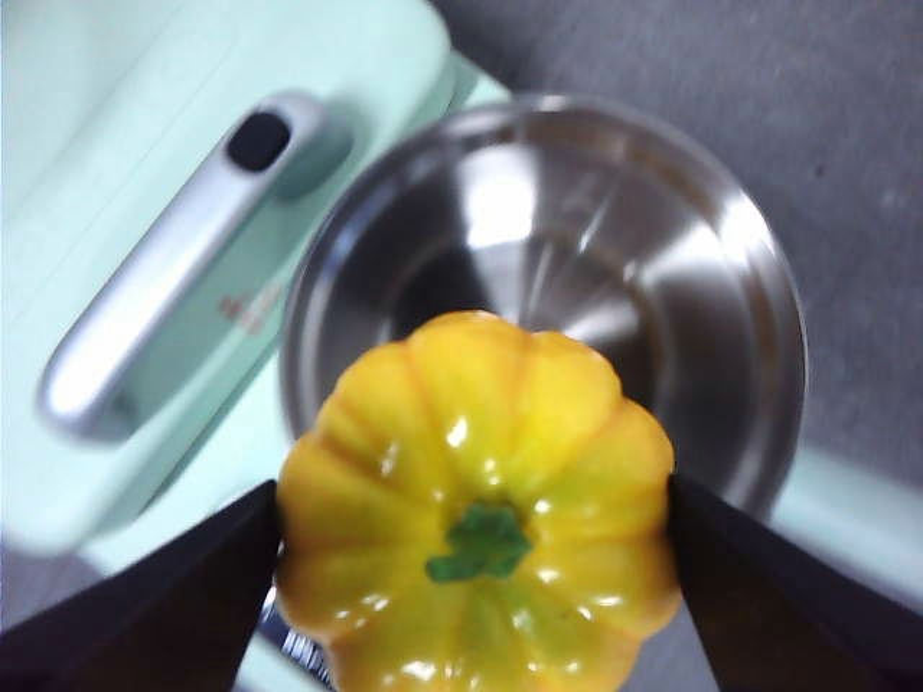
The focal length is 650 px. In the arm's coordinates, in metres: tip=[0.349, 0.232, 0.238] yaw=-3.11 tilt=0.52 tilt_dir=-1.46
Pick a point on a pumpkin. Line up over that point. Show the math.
Pumpkin: at (476, 554)
Spot straight below the gripper: (478, 499)
Error right in the image ~ 0.001 m
Error up in the image ~ -0.005 m
Image right, in the arm's axes = (cos(yaw), sin(yaw)) = (cos(-3.11), sin(-3.11)) = (-1.000, -0.032)
Image up, in the arm's axes = (-sin(yaw), cos(yaw)) = (0.032, -1.000)
Move = error right * image right + error up * image up = 0.001 * (-1.000, -0.032) + (-0.005) * (0.032, -1.000) = (-0.001, 0.005) m
Target = tip + move = (0.349, 0.232) + (-0.001, 0.005) = (0.348, 0.237) m
Distance to move = sqrt((-0.001)**2 + 0.005**2) = 0.005 m
Already lined up (within 0.02 m)? 0.005 < 0.02, so yes
